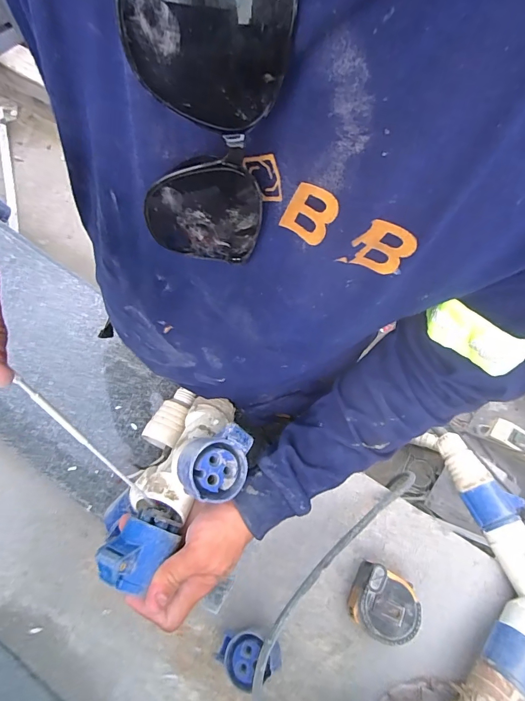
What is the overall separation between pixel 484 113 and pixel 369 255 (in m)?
0.074

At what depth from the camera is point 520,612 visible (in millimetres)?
421

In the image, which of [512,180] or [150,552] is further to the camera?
[150,552]

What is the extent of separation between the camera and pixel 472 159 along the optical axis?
0.145 metres

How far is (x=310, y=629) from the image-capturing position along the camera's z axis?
0.431 metres

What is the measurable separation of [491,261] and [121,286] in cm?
25.5

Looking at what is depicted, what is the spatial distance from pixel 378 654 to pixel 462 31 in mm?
546

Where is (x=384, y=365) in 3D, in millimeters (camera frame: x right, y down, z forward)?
(107, 13, 337)

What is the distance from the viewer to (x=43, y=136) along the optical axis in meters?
1.638

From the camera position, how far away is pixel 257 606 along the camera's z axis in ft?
1.445

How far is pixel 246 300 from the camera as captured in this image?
25.4 centimetres

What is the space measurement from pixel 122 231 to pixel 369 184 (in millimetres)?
172

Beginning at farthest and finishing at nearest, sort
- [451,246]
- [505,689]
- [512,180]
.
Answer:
1. [505,689]
2. [451,246]
3. [512,180]

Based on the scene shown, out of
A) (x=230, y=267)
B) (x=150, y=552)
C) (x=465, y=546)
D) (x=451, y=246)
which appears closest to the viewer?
(x=451, y=246)

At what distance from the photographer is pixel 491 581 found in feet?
1.520

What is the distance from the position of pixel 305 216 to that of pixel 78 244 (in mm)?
1495

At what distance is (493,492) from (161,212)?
1.674ft

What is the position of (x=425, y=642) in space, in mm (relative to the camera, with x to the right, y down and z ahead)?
(184, 329, 435)

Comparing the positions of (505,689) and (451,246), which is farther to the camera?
(505,689)

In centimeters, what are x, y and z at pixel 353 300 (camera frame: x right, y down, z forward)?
(5.4, -3.0, 22.9)

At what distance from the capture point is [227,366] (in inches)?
12.88

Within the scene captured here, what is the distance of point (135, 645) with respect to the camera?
1.384ft
